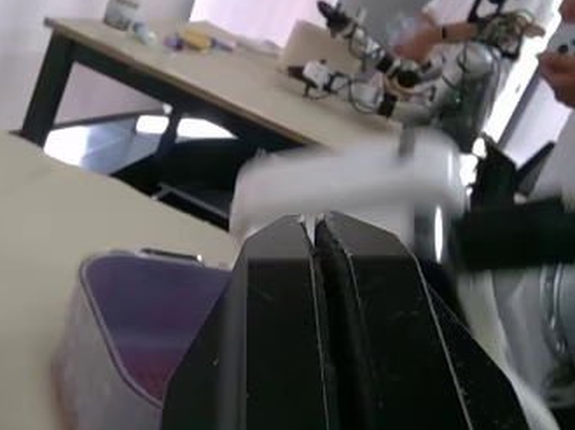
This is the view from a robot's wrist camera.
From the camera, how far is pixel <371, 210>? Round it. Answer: 14 cm
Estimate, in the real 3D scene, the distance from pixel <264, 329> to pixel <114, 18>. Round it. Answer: 157 cm
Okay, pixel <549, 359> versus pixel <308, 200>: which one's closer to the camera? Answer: pixel <308, 200>
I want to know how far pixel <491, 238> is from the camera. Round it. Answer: 14 cm
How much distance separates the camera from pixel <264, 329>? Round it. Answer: 6 cm
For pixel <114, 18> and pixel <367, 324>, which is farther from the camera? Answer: pixel <114, 18>
